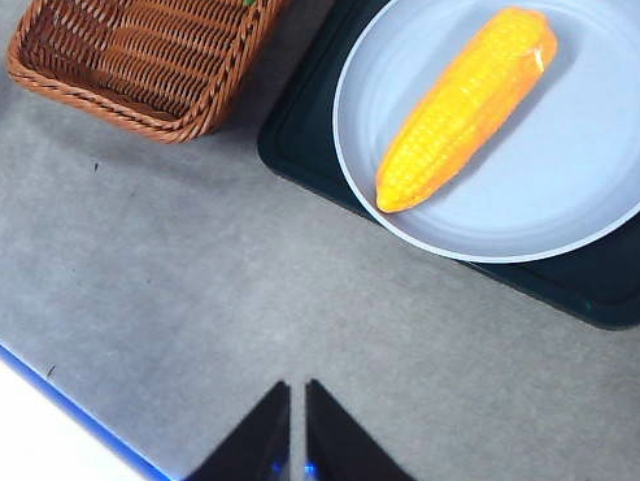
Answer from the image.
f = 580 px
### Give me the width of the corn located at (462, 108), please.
Close to 4.2 centimeters.

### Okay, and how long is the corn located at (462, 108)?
Around 13.8 centimeters, longest side.

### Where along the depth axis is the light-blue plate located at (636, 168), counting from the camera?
Its depth is about 32.2 centimeters.

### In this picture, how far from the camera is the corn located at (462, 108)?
Its depth is about 32.7 centimeters.

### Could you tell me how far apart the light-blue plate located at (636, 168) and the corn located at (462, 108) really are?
roughly 10.0 centimeters

